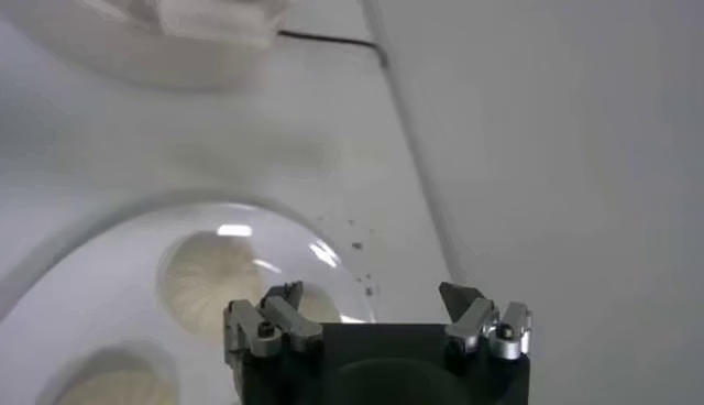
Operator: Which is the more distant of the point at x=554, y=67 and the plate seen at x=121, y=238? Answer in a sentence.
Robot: The farther one is the point at x=554, y=67.
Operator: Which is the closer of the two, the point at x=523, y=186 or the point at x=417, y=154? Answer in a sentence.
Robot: The point at x=523, y=186 is closer.
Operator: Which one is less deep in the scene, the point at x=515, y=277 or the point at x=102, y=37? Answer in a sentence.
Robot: I'd say the point at x=102, y=37.
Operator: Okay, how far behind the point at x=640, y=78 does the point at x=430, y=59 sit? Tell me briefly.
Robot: Close to 18.0 cm.
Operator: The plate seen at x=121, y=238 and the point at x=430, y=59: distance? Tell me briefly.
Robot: Around 45.7 cm.
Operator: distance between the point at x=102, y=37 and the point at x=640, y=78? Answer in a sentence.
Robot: My estimate is 52.6 cm.
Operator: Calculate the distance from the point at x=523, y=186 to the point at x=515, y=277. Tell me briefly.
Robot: Roughly 12.0 cm.
